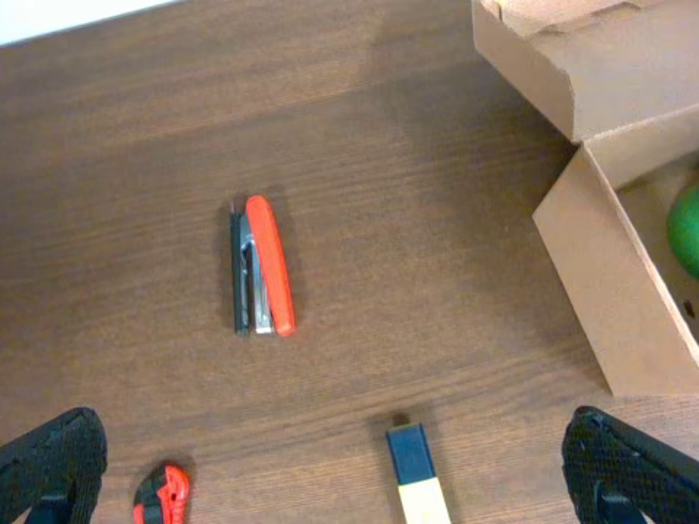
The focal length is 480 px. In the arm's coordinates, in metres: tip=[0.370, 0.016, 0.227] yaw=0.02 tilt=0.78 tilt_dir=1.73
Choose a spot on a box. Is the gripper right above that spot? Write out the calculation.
Box: at (663, 80)
Going straight down, the gripper lands at: (383, 420)
Offset right in the picture ≈ 0.169 m
Offset up in the picture ≈ 0.190 m
Picture right, in the arm's axes = (cos(yaw), sin(yaw)) = (cos(0.02), sin(0.02)) = (1.000, 0.020)
Picture up, in the arm's axes = (-sin(yaw), cos(yaw)) = (-0.020, 1.000)
Move = offset right × picture right + offset up × picture up = 0.169 × (1.000, 0.020) + 0.190 × (-0.020, 1.000) = (0.165, 0.193) m
Goal = tip + move = (0.370, 0.016) + (0.165, 0.193) = (0.535, 0.209) m
Length of the move = √(0.165² + 0.193²) = 0.254 m
Lined up (within 0.02 m)? 0.254 ≥ 0.02, so no
